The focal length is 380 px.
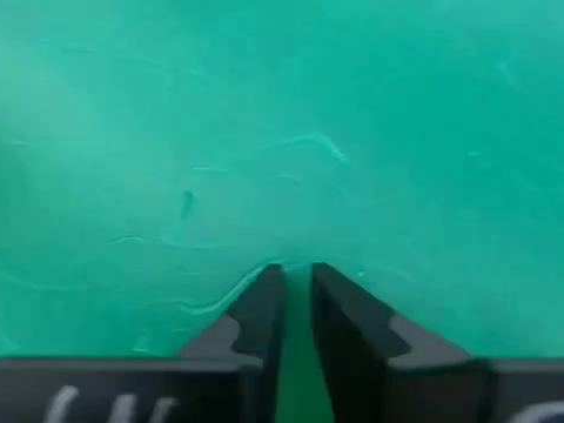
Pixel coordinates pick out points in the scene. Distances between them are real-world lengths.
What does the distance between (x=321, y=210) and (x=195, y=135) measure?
36 mm

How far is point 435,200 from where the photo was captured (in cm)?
9.1

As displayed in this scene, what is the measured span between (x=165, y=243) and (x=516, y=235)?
81 millimetres

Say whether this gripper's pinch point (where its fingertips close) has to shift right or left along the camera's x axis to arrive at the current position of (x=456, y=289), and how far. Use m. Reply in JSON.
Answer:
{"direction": "right", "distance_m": 0.036}

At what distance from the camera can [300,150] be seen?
9.3 centimetres

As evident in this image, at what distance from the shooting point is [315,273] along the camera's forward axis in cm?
8.7

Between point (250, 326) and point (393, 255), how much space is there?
0.127 ft

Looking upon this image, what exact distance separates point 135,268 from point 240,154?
37 millimetres

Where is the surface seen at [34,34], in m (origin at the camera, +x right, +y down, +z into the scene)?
(-0.065, -0.046, 0.095)

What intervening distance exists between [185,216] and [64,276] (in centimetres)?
3.2

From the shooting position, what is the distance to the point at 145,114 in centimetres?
9.3

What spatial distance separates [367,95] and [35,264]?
0.295ft

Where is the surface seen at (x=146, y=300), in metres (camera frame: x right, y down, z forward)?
(-0.032, 0.021, 0.086)

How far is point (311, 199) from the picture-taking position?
0.298ft

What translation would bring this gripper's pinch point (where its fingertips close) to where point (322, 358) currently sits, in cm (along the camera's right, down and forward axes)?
(0.6, 1.5, -2.2)

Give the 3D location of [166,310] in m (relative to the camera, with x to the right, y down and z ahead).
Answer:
(-0.027, 0.023, 0.086)

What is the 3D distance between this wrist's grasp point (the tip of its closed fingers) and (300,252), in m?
0.024

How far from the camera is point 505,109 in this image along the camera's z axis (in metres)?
0.095

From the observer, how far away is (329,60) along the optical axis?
0.096 meters

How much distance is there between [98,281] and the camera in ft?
0.284

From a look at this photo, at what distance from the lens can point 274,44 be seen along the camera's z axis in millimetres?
97
